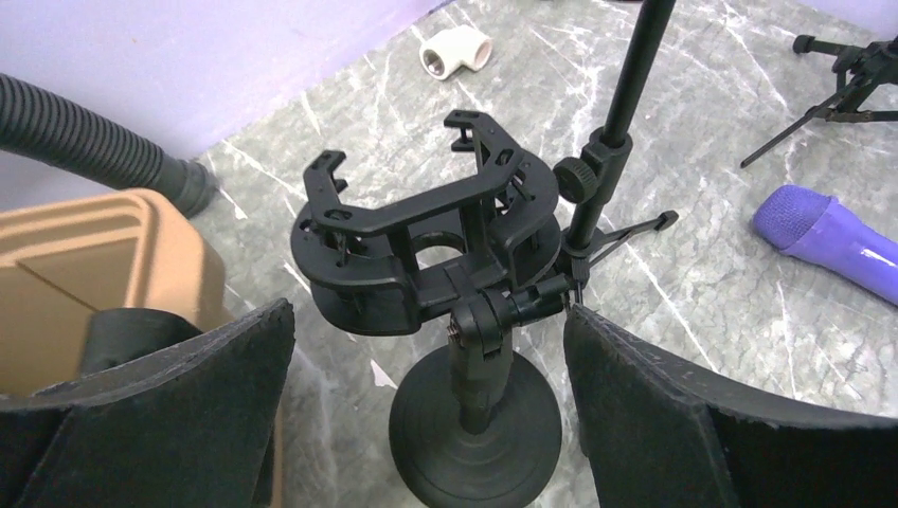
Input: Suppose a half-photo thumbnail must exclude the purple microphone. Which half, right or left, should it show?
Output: left
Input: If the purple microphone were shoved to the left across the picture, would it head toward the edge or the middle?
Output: the middle
